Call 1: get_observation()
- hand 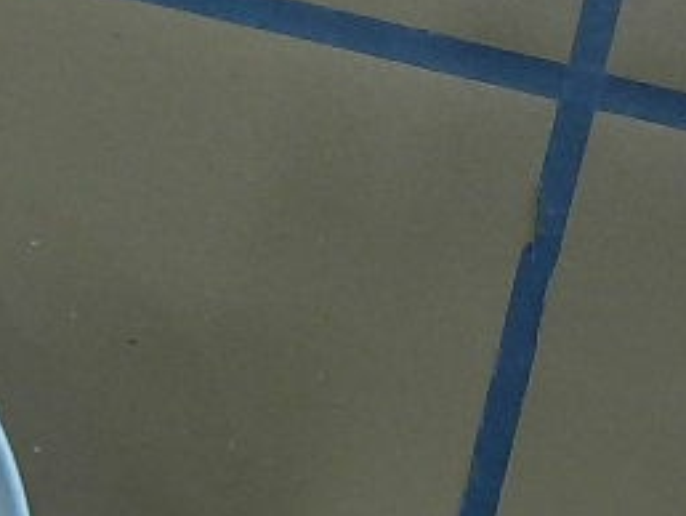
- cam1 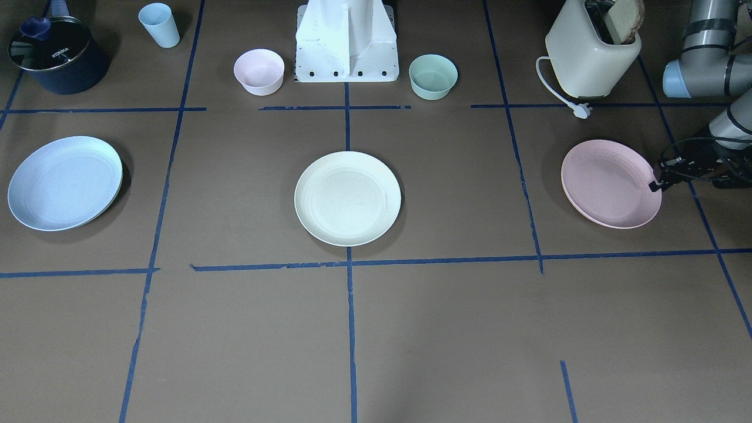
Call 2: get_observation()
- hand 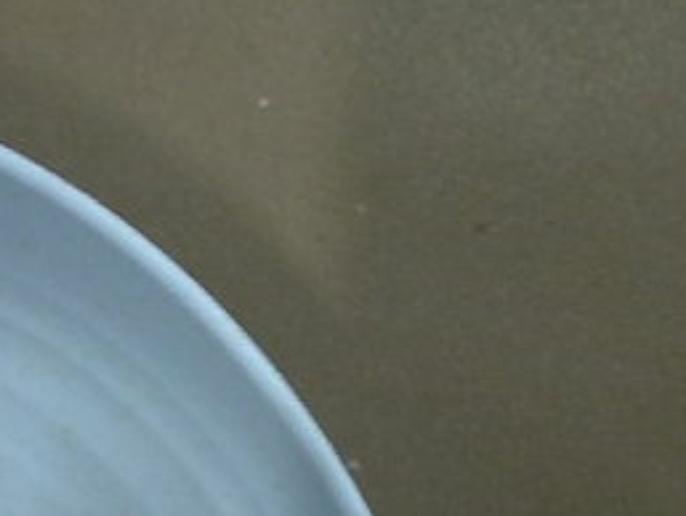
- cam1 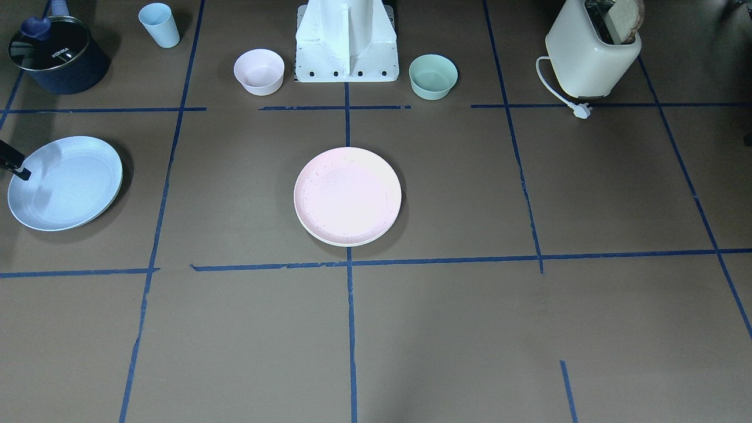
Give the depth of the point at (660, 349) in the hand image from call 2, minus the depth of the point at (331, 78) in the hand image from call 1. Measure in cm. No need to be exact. -17 centimetres
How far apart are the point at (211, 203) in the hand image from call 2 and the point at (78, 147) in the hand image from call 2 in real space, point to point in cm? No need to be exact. 2 centimetres
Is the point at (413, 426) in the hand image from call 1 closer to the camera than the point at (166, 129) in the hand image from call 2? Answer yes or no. no
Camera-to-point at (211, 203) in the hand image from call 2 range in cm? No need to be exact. 19 centimetres
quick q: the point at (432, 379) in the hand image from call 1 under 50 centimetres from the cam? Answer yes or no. yes
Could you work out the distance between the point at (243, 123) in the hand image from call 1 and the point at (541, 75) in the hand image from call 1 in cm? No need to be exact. 8 centimetres
